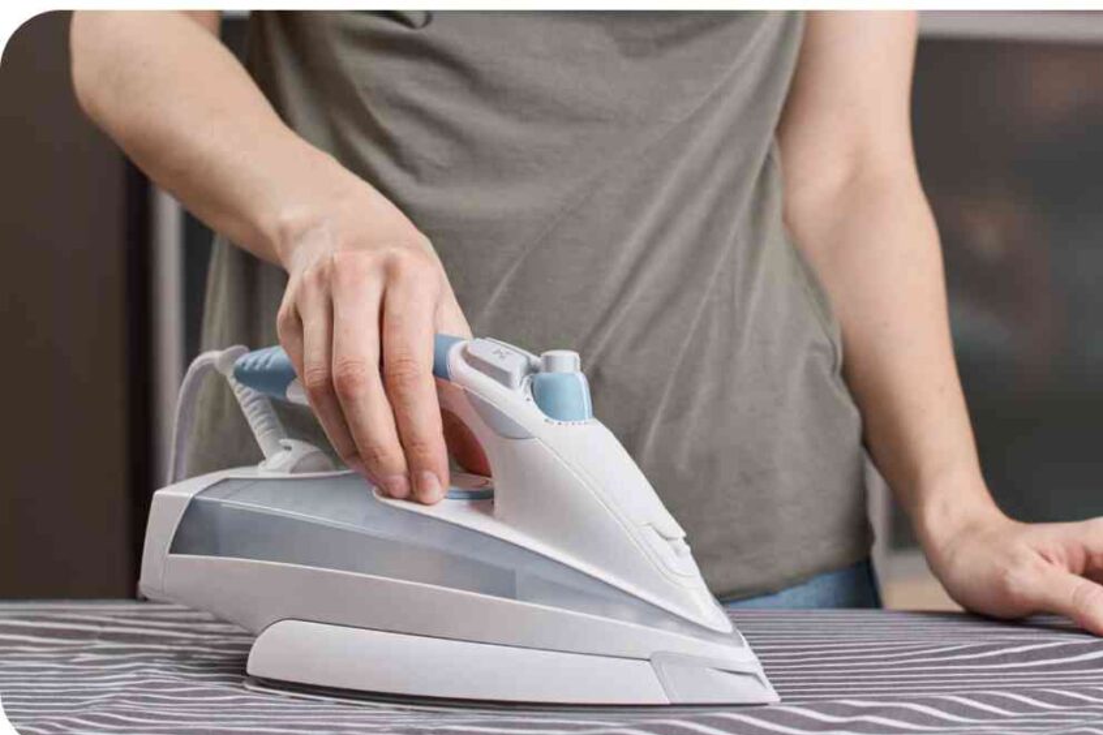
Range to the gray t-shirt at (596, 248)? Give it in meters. 1.270 m
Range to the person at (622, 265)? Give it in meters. 1.270 m
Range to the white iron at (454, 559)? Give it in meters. 1.031 m
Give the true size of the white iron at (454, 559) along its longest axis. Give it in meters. 0.274 m
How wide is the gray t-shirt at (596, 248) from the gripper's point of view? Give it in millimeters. 473 mm
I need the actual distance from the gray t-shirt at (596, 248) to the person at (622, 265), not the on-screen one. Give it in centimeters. 1.9 cm
